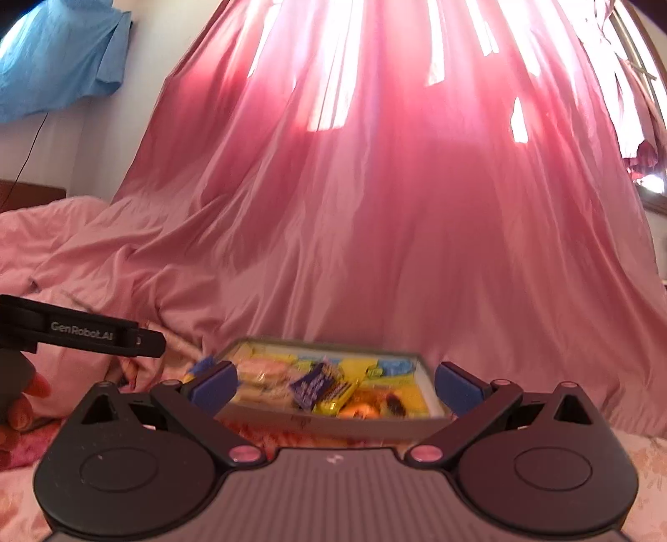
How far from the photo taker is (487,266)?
61.6 cm

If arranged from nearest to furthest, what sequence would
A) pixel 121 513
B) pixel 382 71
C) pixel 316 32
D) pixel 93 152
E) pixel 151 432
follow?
pixel 121 513
pixel 151 432
pixel 382 71
pixel 316 32
pixel 93 152

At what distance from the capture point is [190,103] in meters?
0.73

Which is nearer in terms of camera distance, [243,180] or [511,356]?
[511,356]

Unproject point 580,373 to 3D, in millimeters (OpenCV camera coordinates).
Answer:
(507, 173, 476)

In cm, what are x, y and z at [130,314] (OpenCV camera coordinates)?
(-37.2, 4.5, 47.0)

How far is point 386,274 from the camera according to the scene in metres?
0.61

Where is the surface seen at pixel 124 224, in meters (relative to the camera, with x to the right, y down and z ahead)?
(-0.596, -0.185, 0.711)

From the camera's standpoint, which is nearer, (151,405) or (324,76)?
(151,405)

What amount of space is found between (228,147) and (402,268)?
1.700ft

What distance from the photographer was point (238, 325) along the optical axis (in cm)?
62.5

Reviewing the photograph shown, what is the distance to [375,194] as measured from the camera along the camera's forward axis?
1.848ft

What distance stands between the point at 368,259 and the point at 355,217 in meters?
0.08

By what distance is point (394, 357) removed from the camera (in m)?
0.58

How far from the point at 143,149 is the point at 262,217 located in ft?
1.61

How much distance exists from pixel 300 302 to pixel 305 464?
56.4 centimetres

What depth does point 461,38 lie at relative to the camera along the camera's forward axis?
0.58 m

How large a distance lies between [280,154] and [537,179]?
57.9 cm

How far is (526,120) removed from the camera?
488 millimetres

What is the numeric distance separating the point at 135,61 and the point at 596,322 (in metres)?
1.89

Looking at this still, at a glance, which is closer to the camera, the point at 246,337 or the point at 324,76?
the point at 246,337

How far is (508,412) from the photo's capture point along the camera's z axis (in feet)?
0.23

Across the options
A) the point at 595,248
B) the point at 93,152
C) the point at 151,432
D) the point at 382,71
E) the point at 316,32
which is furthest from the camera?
the point at 93,152
